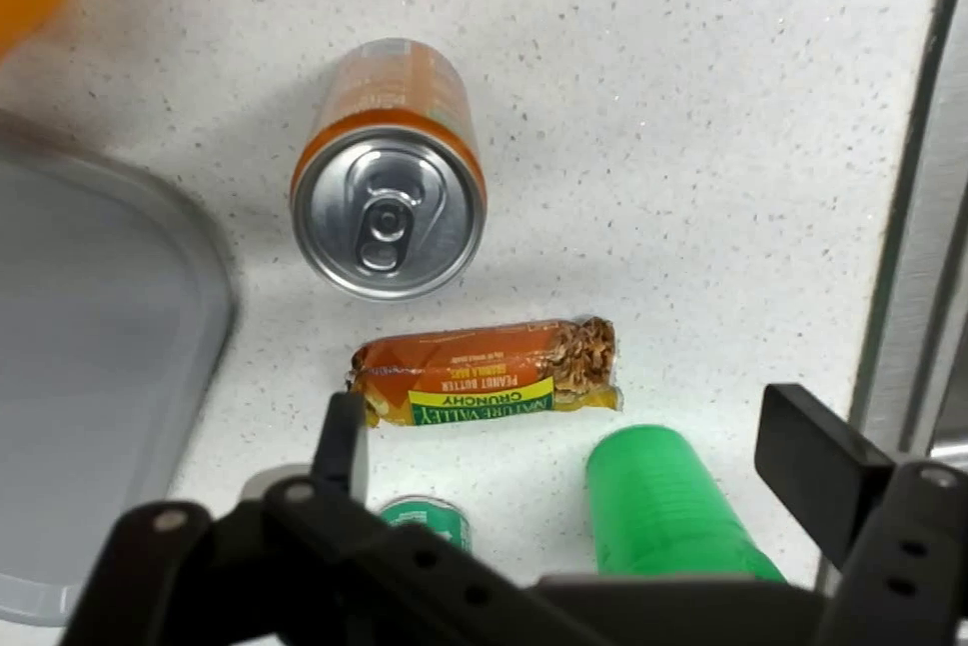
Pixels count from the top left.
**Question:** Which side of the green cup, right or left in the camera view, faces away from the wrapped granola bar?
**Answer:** right

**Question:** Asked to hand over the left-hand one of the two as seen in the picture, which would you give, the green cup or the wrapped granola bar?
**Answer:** the wrapped granola bar

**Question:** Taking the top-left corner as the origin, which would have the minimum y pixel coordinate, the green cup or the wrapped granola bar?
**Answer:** the wrapped granola bar

